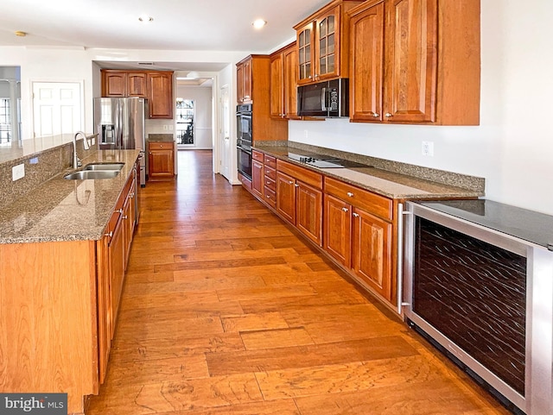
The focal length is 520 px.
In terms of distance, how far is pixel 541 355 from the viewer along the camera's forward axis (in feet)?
6.48

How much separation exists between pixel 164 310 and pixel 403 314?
5.07ft

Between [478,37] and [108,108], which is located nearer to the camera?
[478,37]

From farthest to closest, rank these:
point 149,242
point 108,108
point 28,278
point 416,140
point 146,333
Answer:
point 108,108 → point 149,242 → point 416,140 → point 146,333 → point 28,278

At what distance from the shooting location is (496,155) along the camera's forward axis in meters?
3.06

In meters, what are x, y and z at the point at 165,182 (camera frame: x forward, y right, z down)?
(10.02, -2.15, -0.48)

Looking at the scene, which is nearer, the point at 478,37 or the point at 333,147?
the point at 478,37

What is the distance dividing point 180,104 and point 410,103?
1612cm

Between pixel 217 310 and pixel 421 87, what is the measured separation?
1957 mm

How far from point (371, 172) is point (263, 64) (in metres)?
4.27

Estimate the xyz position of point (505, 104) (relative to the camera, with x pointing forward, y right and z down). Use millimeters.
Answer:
(2973, 1310, -589)

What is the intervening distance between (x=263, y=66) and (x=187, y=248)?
13.1 feet

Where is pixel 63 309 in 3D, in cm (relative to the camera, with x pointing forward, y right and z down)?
(213, -87, 42)

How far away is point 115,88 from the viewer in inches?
390

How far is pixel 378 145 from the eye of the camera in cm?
465

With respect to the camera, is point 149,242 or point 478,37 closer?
point 478,37

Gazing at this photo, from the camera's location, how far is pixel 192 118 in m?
18.8

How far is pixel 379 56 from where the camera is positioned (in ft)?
12.5

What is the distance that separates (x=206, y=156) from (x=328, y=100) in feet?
37.5

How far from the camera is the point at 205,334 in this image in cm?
306

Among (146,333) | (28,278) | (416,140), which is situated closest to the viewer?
(28,278)

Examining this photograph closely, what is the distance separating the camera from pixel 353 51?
4.27 meters

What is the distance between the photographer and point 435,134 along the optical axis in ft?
12.0
